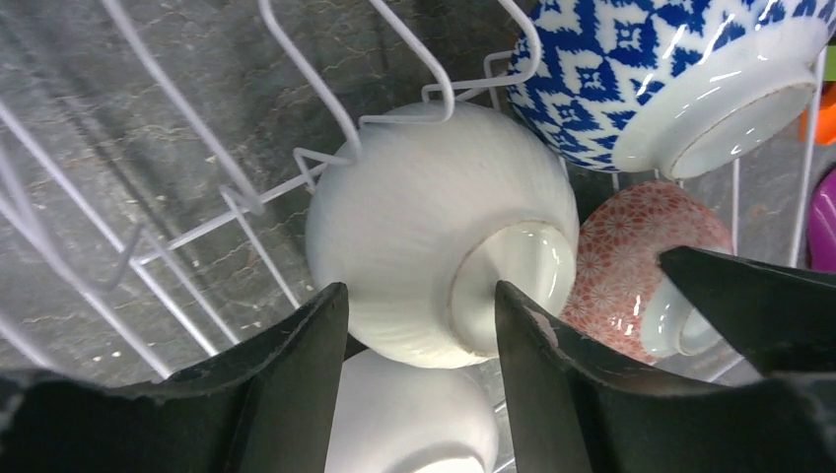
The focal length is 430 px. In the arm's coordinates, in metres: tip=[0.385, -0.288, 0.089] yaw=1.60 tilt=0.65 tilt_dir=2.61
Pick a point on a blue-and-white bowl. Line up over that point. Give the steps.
Blue-and-white bowl: pixel (671, 81)
Where the gripper would land: (419, 291)
Offset right in the image ≈ 0.067 m
Offset up in the image ≈ 0.069 m
Image right, in the arm's axes = (cos(yaw), sin(yaw)) = (cos(1.60), sin(1.60)) = (-0.029, 1.000)
Image up, in the arm's axes = (-sin(yaw), cos(yaw)) = (-1.000, -0.029)
Move = offset right × image right + offset up × image up = 0.067 × (-0.029, 1.000) + 0.069 × (-1.000, -0.029) = (-0.071, 0.065) m
Target = tip + move = (0.385, -0.288) + (-0.071, 0.065) = (0.314, -0.223) m
Distance to move = √((-0.071)² + 0.065²) = 0.096 m
Lined up to begin with (within 0.02 m)? 0.096 ≥ 0.02, so no
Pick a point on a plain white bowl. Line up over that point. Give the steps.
Plain white bowl: pixel (440, 219)
Where the gripper would land: (419, 291)
Offset right in the image ≈ 0.005 m
Offset up in the image ≈ 0.027 m
Image right, in the arm's axes = (cos(yaw), sin(yaw)) = (cos(1.60), sin(1.60)) = (-0.029, 1.000)
Image up, in the arm's axes = (-sin(yaw), cos(yaw)) = (-1.000, -0.029)
Move = offset right × image right + offset up × image up = 0.005 × (-0.029, 1.000) + 0.027 × (-1.000, -0.029) = (-0.027, 0.004) m
Target = tip + move = (0.385, -0.288) + (-0.027, 0.004) = (0.358, -0.284) m
Distance to move = √((-0.027)² + 0.004²) = 0.027 m
Lined up to begin with (within 0.02 m)? 0.027 ≥ 0.02, so no
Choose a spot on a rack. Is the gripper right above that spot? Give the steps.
Rack: pixel (244, 201)
Where the gripper would land: (419, 291)
Offset right in the image ≈ -0.054 m
Offset up in the image ≈ 0.020 m
Image right, in the arm's axes = (cos(yaw), sin(yaw)) = (cos(1.60), sin(1.60)) = (-0.029, 1.000)
Image up, in the arm's axes = (-sin(yaw), cos(yaw)) = (-1.000, -0.029)
Move = offset right × image right + offset up × image up = -0.054 × (-0.029, 1.000) + 0.020 × (-1.000, -0.029) = (-0.018, -0.055) m
Target = tip + move = (0.385, -0.288) + (-0.018, -0.055) = (0.367, -0.343) m
Distance to move = √((-0.018)² + (-0.055)²) = 0.058 m
Lined up (within 0.02 m)? 0.058 ≥ 0.02, so no
